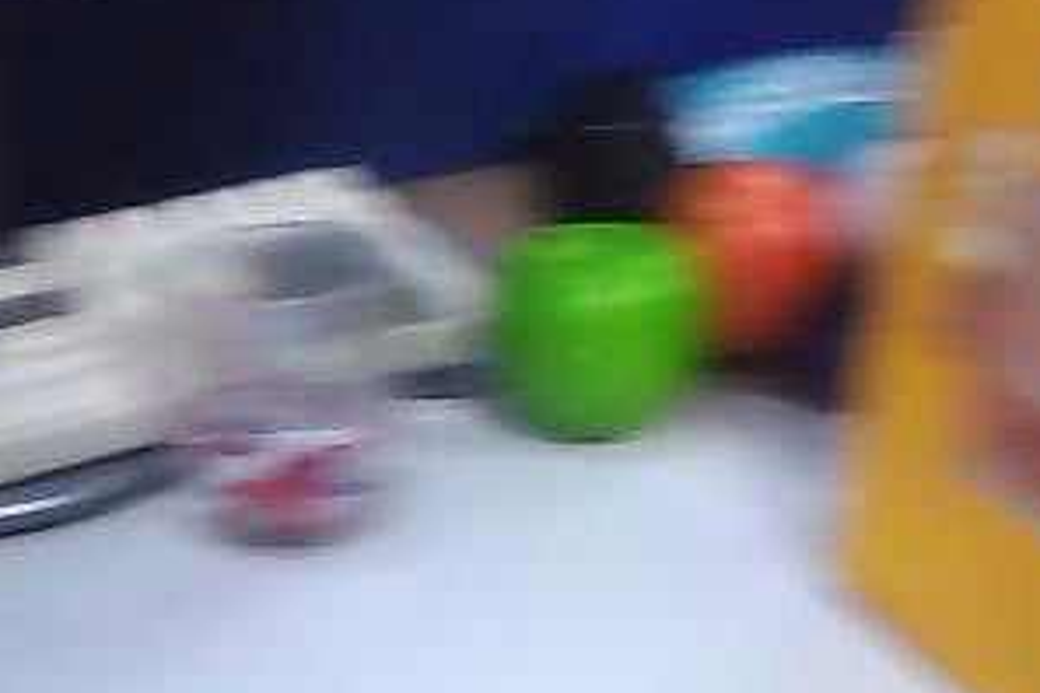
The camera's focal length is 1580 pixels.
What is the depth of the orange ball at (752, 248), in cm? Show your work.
Physical size ≈ 7.2 cm
Opposite edges: (752, 162), (752, 351)
Apparent size = 351 - 162 = 189 px
Distance = focal length · physical size / apparent size = 1580 · 7.2 / 189 = 60.2 cm
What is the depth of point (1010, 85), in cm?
37.7
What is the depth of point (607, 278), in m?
0.560
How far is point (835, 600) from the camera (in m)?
0.483
